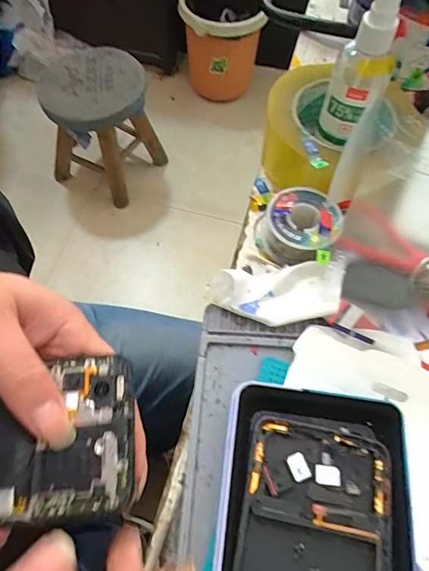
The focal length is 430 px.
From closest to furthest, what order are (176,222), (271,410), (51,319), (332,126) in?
1. (51,319)
2. (271,410)
3. (332,126)
4. (176,222)

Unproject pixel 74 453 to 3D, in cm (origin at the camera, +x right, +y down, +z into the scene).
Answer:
(-6.3, 7.6, 19.4)

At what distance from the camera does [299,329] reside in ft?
0.947

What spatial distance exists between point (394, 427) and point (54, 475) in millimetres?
183

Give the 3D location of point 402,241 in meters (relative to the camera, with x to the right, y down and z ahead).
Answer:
(0.134, -0.031, 0.306)

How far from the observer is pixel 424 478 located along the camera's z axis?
24.5 centimetres

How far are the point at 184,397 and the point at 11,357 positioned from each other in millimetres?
386

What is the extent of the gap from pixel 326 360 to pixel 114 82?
1.027m

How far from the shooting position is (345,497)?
0.229 m

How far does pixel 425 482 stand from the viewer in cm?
24.4

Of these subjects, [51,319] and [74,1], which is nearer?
[51,319]

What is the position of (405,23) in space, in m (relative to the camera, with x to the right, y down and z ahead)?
(0.157, -0.215, 0.353)

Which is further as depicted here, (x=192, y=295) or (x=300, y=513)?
(x=192, y=295)

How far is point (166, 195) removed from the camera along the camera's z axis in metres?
1.314

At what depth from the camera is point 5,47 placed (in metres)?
1.428

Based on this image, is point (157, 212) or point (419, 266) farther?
point (157, 212)

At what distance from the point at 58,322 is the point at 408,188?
0.256m

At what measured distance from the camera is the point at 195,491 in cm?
24.4

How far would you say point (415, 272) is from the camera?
0.286 meters

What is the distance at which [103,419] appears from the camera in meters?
0.201

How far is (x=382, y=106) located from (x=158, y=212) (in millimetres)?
980

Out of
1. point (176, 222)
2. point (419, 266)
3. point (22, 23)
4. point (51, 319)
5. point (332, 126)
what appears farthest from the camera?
point (22, 23)

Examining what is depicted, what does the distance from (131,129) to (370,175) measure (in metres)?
1.130
